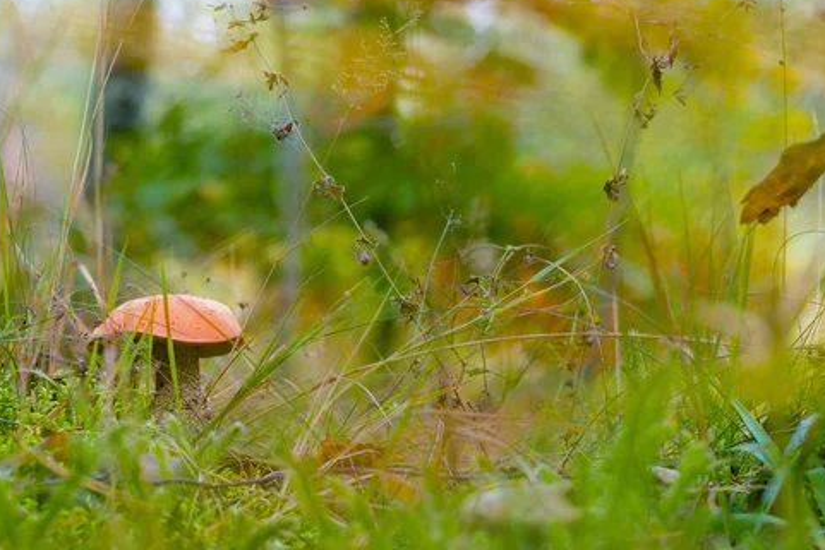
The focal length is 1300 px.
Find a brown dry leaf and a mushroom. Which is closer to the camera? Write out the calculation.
Brown dry leaf: at (349, 454), depth ≈ 75.6 cm
Mushroom: at (184, 336), depth ≈ 96.1 cm
Depths: 75.6 < 96.1
Closer: brown dry leaf
